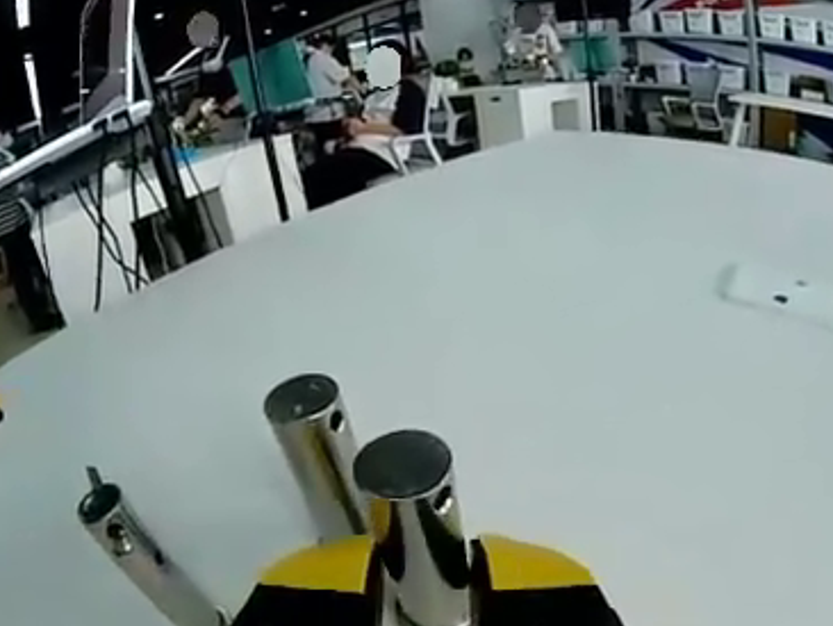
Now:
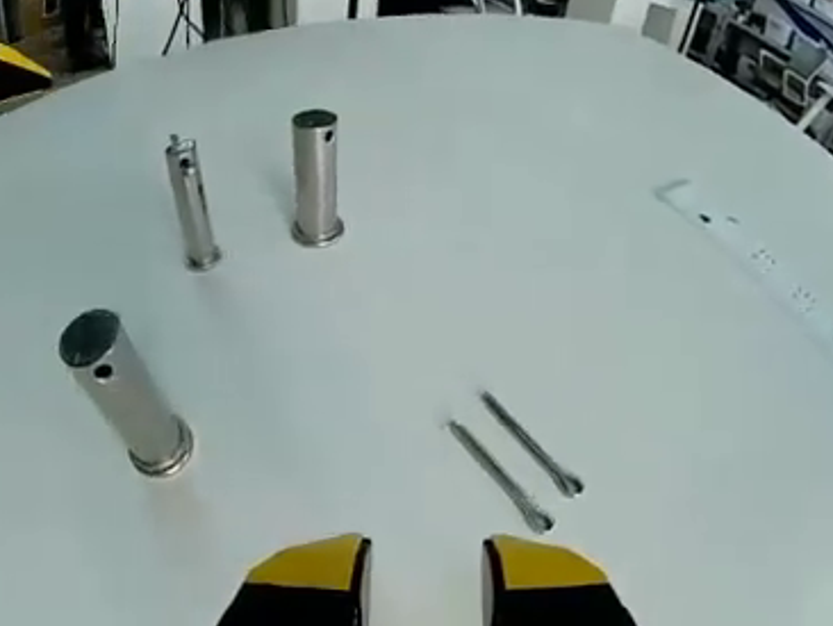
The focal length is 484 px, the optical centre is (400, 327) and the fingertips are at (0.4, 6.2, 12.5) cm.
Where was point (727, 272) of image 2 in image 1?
[820, 340]
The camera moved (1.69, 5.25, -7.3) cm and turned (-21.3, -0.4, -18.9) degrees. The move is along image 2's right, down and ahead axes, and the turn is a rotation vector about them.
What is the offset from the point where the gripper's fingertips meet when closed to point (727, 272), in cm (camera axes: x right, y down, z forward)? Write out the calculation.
Match in image 1: (820, 340)
Lens distortion: too large to triangulate
Depth by eye ≈ 25.6 cm
Right of the camera ≈ 20.8 cm
Down from the camera ≈ -3.5 cm
Offset = (right, down, depth) - fingertips = (20.8, -3.5, 25.6) - (0.4, 6.2, 12.5) = (20.4, -9.7, 13.1) cm
Between the fingers? no
